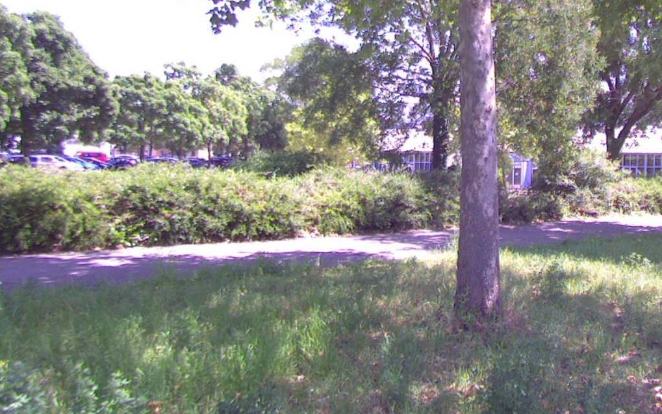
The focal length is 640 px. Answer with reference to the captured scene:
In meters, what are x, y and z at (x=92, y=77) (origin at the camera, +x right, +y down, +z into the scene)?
(-13.83, -7.44, 40.68)

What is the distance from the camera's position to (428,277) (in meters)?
7.84

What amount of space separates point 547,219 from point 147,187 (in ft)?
34.1

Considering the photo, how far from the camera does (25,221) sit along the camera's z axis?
423 inches

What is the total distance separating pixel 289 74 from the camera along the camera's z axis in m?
21.0

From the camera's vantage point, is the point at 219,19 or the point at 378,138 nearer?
the point at 219,19

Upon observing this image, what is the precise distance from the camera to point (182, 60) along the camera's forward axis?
66752mm

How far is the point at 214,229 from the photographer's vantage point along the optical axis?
12.2m

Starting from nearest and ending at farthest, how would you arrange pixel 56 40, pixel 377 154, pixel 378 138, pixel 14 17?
1. pixel 378 138
2. pixel 377 154
3. pixel 14 17
4. pixel 56 40

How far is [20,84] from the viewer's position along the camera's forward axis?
108ft

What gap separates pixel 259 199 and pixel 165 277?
524 centimetres

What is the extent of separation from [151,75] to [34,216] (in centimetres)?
5044

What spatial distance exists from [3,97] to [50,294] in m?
28.1

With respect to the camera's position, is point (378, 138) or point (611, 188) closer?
point (378, 138)

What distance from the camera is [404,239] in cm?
1256

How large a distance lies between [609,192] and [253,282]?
15233 mm

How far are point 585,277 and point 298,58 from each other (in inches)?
568

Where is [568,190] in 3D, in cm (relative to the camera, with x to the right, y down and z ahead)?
(736, -49, 1914)

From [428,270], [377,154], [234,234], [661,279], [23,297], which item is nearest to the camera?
[23,297]

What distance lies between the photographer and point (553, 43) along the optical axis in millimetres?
17113

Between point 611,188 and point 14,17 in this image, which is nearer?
point 611,188

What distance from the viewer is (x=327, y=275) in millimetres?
7881

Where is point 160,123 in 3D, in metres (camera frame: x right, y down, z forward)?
(-13.90, -6.81, 56.68)
